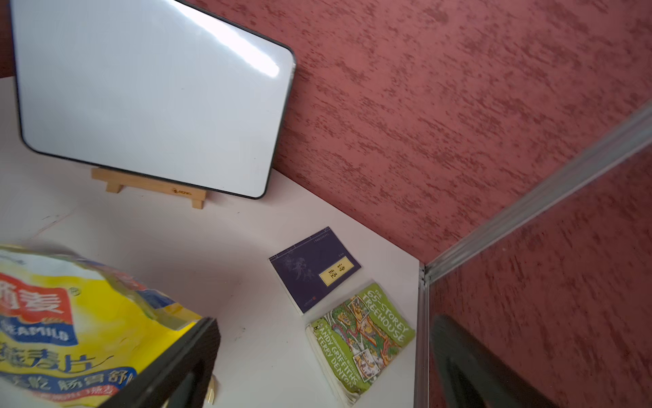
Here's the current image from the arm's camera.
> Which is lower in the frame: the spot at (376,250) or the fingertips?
The fingertips are lower in the frame.
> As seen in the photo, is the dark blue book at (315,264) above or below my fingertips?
In the photo, the dark blue book at (315,264) is above the fingertips.
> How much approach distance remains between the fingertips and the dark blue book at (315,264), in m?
The approach depth from the fingertips to the dark blue book at (315,264) is about 0.346 m.
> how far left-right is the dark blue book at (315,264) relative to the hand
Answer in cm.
For the fingers to line up with the dark blue book at (315,264), the hand should shift 1.8 cm left.
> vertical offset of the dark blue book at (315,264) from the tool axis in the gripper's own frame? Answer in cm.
The gripper's vertical error to the dark blue book at (315,264), expressed in its own frame, is 27.1 cm down.
